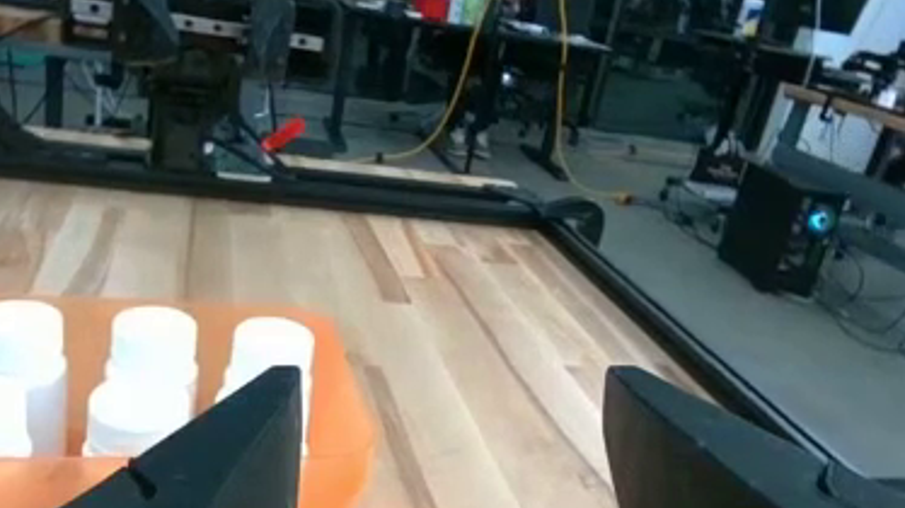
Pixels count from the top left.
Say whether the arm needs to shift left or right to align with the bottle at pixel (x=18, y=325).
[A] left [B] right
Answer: [A] left
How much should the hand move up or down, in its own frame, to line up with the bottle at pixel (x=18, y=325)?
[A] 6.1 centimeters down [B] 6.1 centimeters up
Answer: [A] 6.1 centimeters down
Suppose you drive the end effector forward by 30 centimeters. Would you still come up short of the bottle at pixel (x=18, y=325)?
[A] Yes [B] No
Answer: [B] No
